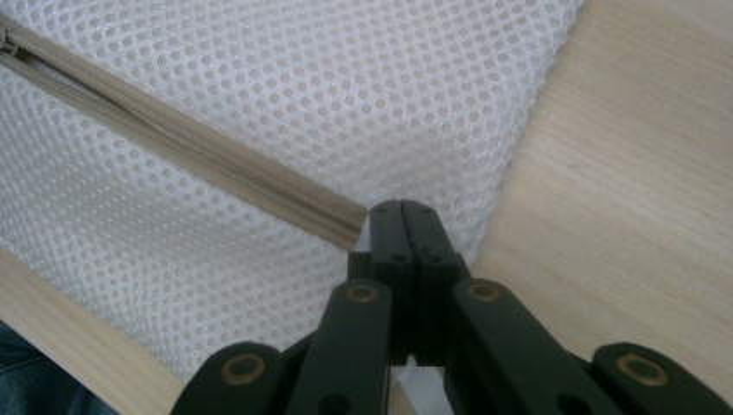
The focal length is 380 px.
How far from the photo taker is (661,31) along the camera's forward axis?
11.3 cm

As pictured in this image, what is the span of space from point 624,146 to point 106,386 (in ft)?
0.649

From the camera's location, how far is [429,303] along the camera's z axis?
0.074 meters

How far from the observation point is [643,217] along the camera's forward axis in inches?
4.56

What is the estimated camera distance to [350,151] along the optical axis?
0.112 m

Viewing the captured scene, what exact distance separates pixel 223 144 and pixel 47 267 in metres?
0.089

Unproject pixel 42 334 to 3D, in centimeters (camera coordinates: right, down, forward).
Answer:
(-12.3, 4.8, 14.2)

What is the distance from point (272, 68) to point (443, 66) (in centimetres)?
5.7

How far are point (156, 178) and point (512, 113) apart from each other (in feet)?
0.388

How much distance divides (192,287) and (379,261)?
0.087m

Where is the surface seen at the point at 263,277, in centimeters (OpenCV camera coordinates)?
(-3.5, 2.4, 12.9)

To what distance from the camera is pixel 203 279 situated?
13.1 centimetres

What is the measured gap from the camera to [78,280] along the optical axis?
0.444 ft

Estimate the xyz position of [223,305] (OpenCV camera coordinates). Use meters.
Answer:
(-0.048, 0.033, 0.126)

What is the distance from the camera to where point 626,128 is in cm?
11.6

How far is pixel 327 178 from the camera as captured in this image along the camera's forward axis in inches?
4.19

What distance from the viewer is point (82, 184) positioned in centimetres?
13.4

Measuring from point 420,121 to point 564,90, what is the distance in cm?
4.7
